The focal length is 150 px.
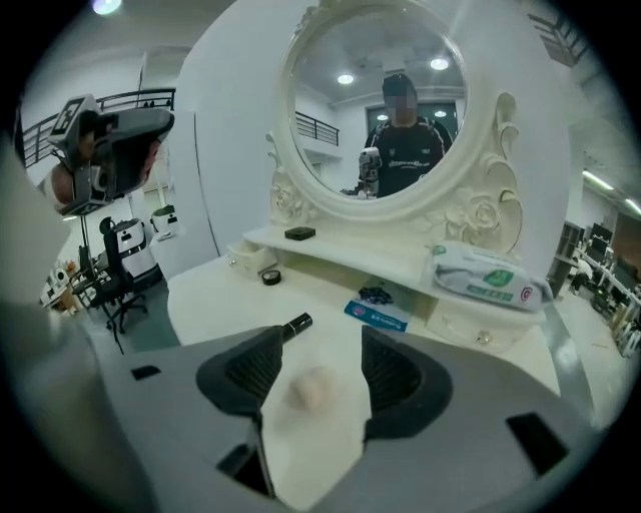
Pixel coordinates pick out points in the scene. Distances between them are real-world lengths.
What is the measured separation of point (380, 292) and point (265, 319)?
0.242 m

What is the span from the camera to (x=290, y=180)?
42.5 cm

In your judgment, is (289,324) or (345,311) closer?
(289,324)

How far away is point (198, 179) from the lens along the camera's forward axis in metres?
1.110

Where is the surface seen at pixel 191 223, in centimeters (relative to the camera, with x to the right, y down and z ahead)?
(-119.5, -29.1, 115.6)

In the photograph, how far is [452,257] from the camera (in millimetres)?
158

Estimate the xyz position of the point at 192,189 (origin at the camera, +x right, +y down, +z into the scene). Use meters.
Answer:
(-1.168, -0.601, 1.091)

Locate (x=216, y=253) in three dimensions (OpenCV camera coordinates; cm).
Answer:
(-107.7, -1.0, 141.3)

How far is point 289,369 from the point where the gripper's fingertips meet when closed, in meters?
0.133

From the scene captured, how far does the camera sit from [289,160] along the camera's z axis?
0.390 metres

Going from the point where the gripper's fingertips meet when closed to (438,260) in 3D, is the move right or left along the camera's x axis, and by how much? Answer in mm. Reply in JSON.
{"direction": "right", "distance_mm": 164}

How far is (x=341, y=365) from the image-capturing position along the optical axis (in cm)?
18.1

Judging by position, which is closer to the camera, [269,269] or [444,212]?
[444,212]

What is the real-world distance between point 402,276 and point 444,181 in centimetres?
18.4

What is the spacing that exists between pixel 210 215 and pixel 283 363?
1510 mm

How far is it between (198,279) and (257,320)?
1.004 ft

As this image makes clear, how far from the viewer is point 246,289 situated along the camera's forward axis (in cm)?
35.6

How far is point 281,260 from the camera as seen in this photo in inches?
17.70

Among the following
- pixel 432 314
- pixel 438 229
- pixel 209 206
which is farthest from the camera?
pixel 209 206

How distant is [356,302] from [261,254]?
0.271 meters

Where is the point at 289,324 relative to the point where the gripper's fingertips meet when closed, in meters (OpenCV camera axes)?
(-0.041, 0.060, 0.125)

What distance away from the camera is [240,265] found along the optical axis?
1.287 ft

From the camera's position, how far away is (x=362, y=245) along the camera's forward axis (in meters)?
0.341

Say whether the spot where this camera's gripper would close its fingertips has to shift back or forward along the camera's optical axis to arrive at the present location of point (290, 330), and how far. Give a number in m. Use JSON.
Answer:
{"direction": "forward", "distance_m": 0.118}

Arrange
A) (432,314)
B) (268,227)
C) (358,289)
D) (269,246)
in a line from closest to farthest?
(432,314) < (358,289) < (269,246) < (268,227)

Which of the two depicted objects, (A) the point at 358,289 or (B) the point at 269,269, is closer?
(A) the point at 358,289

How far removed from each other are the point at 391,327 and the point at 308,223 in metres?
0.348
